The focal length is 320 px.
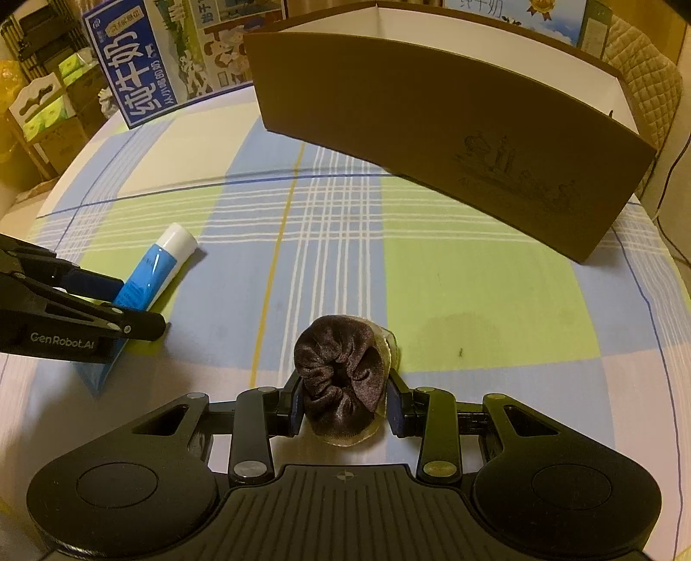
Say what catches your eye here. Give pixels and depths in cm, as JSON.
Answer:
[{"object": "soft scrunchie", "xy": [341, 371], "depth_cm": 12.4}]

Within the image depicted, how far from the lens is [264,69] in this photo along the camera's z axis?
0.795 ft

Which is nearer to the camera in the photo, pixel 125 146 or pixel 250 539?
pixel 250 539

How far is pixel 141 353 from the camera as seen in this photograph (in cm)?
19.1

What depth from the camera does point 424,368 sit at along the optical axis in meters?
0.177

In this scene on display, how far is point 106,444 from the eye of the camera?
0.053 m

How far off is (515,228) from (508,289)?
0.203ft

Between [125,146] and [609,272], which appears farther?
[125,146]

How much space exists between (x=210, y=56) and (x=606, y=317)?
54.7 centimetres

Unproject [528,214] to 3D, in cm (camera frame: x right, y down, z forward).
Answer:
(13.8, -6.4, 20.9)

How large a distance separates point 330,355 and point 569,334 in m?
0.165

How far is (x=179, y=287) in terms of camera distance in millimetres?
219

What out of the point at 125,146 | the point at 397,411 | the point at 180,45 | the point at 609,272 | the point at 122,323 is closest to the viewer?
the point at 397,411

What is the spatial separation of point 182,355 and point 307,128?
23.3 centimetres

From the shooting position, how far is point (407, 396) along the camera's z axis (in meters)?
0.104

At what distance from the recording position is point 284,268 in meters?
0.221

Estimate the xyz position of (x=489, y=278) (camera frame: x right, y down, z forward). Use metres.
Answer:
(0.099, -0.014, 0.206)

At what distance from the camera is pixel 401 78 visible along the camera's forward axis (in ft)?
0.607
